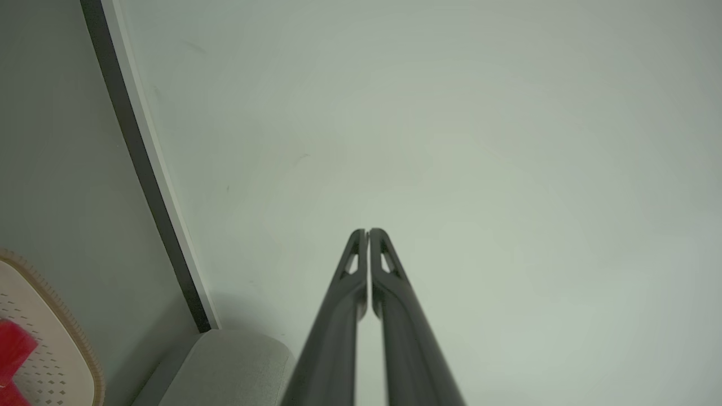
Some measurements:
the spot at (557, 353) z-depth (centimetres) = 84.5
farther of the spot at (552, 40) and the spot at (519, 261) = spot at (519, 261)
distance camera to the spot at (427, 76) (centimetres) = 50.6
the spot at (658, 215) z distance from camera (centimetres) = 61.7
